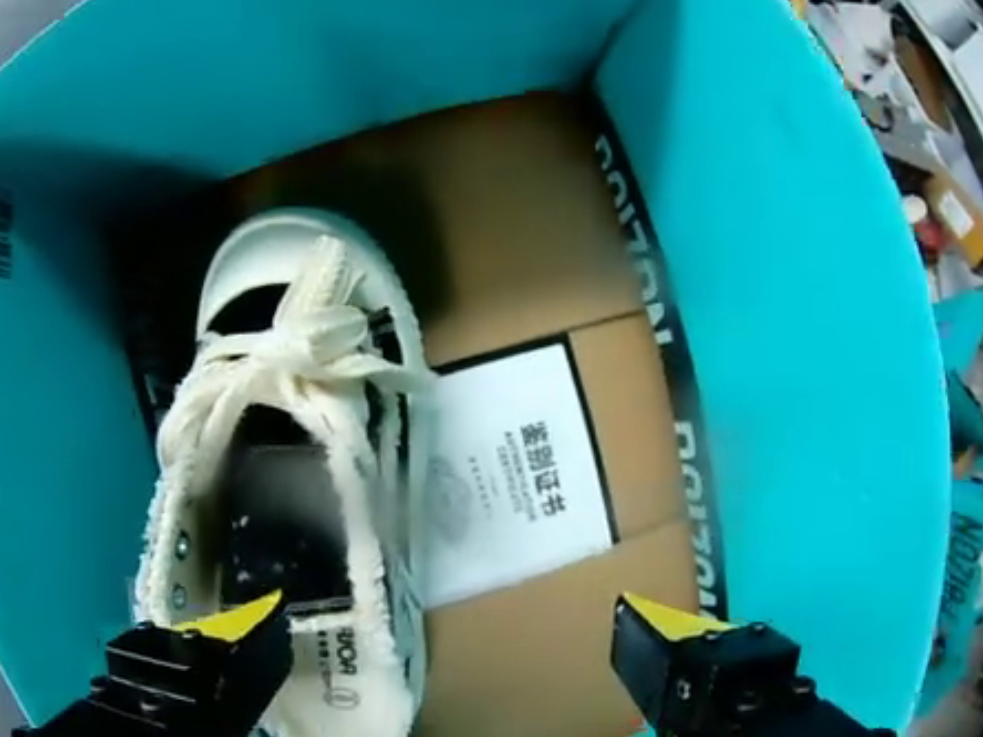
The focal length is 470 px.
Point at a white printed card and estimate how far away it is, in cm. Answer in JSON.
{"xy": [510, 479], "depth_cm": 22.8}
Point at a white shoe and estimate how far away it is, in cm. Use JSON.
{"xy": [288, 514], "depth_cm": 15.5}
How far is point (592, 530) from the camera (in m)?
0.23
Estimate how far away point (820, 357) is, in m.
0.12
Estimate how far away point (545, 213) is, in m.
0.22
